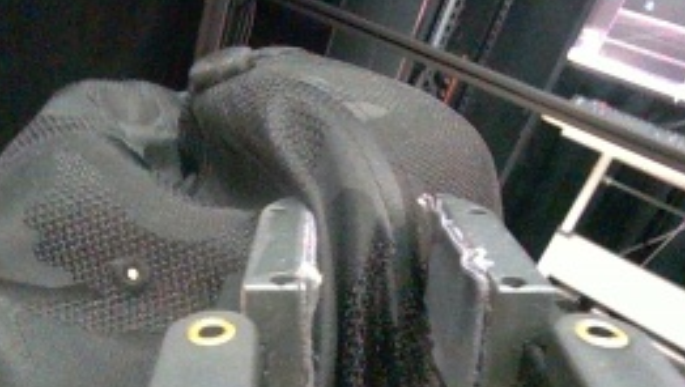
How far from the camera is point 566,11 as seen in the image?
1.940 meters

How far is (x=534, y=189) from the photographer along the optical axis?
1987 millimetres

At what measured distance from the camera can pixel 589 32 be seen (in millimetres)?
1556

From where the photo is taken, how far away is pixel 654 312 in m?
1.615

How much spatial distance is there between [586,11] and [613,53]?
131 millimetres

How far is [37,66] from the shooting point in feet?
4.185

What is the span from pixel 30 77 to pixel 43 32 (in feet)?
0.348

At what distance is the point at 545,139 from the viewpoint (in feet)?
6.364

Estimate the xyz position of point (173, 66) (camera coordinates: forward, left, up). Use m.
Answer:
(1.627, 0.485, 0.363)

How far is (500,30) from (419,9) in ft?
2.458

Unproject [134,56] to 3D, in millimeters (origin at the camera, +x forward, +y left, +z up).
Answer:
(1491, 549, 362)

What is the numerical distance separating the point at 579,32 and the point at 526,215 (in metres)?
0.678

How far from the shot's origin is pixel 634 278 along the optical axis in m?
1.633

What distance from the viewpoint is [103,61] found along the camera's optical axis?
4.665 feet

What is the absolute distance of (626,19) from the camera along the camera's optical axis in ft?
4.950

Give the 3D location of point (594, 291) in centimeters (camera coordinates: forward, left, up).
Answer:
(168.7, -73.8, -28.9)
